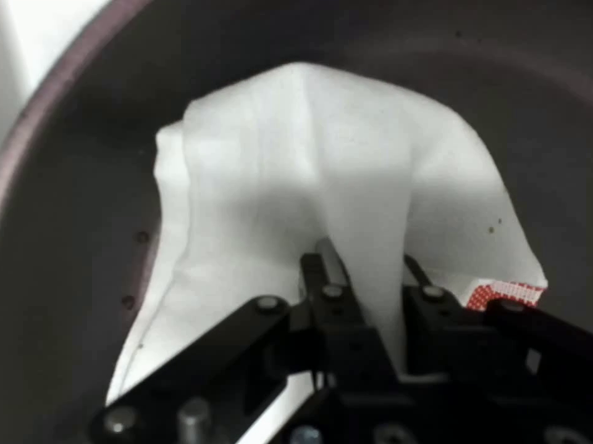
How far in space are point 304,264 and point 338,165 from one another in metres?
0.034

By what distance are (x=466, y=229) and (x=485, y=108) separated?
0.051 meters

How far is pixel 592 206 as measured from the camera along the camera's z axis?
19.6 centimetres

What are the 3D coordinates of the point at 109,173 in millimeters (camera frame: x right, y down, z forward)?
(-71, -18, 169)

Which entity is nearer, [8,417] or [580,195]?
[8,417]

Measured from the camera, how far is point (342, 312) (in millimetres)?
118

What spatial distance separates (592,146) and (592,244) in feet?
0.137

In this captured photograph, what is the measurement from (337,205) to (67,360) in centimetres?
13.1

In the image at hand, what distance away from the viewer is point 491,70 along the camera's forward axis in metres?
0.178

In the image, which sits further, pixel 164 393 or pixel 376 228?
pixel 376 228

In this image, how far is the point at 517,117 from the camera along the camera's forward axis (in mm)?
185

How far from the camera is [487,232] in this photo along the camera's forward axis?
0.171m

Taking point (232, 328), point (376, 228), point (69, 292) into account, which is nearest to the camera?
point (232, 328)

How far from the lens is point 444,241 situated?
169mm

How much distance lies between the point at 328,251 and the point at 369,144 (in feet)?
0.128

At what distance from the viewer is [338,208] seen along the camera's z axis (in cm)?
15.2

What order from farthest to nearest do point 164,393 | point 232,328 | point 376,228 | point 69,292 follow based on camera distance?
point 69,292, point 376,228, point 232,328, point 164,393

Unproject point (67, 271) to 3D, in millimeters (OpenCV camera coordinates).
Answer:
(-89, 19, 172)

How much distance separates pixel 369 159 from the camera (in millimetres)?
151

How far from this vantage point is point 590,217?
0.197m

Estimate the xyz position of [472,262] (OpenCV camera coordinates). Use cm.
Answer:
(6.5, 1.5, 17.2)

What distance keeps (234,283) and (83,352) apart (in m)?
0.082
